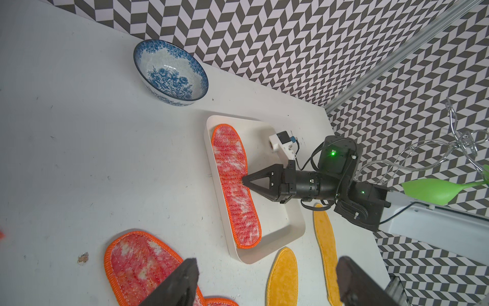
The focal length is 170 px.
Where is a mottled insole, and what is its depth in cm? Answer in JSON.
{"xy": [232, 185], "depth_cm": 35.5}
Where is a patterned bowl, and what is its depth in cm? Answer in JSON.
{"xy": [171, 73], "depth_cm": 36.4}
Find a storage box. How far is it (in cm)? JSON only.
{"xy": [296, 232], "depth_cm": 39.9}
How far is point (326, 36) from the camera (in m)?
0.51
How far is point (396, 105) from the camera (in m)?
0.68
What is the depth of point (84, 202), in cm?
23.0
